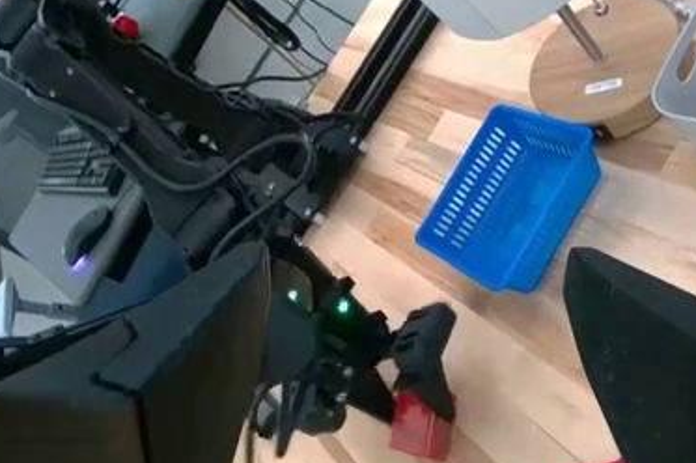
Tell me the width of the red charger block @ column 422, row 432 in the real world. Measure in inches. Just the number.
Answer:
1.9
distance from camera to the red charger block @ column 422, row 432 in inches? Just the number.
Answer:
19.7
